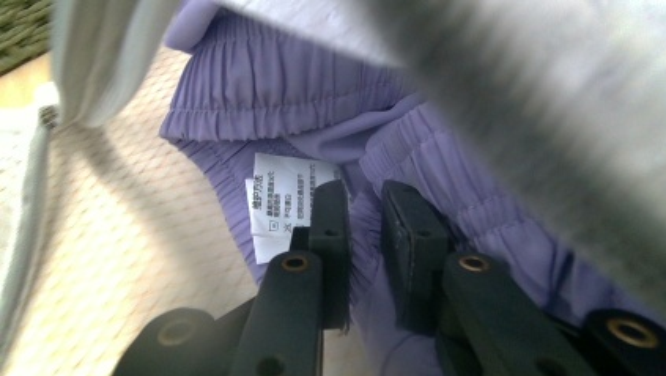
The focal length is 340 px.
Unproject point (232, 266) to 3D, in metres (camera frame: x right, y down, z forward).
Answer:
(-0.035, 0.027, 0.119)

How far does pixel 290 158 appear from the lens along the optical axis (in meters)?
0.121

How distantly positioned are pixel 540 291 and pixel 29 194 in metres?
0.195

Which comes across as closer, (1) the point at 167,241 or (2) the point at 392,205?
(2) the point at 392,205

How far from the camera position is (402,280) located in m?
0.078

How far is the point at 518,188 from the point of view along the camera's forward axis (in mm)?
85

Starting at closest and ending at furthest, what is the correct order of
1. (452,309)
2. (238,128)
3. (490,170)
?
1. (452,309)
2. (490,170)
3. (238,128)

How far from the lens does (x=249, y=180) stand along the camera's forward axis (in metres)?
0.115

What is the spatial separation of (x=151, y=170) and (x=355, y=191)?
0.093m

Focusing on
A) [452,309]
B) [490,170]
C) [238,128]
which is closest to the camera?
[452,309]

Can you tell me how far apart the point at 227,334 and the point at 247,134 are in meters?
0.073

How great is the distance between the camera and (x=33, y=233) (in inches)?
5.50

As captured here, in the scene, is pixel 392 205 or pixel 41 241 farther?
pixel 41 241

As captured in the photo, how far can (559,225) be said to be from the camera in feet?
0.271

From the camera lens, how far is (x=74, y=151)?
15.9 centimetres

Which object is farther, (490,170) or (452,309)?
(490,170)

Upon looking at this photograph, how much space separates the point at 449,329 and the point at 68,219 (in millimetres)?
152

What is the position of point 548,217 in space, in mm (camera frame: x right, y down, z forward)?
(53, 7, 84)

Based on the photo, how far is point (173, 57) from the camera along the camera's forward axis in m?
0.180

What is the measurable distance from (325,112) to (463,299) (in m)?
0.076

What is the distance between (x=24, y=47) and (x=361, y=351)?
0.249 metres

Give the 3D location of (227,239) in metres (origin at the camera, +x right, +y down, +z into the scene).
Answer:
(-0.039, 0.019, 0.125)

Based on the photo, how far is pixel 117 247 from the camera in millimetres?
131
